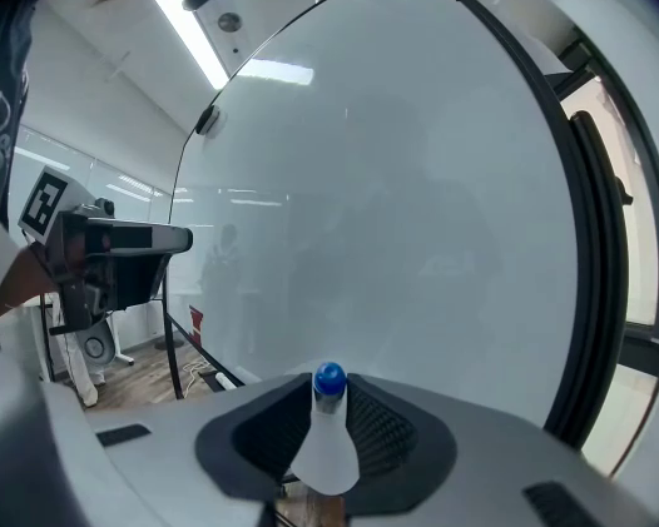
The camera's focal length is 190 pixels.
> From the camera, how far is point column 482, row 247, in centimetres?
Around 11.1 centimetres.
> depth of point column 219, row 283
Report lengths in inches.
Around 13.5 inches.
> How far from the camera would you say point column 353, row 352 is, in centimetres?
Around 16.4 centimetres.
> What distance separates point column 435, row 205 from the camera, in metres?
Around 0.133 metres.
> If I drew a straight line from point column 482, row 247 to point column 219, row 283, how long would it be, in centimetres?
Around 40.3 centimetres.
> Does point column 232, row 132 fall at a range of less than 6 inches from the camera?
No.
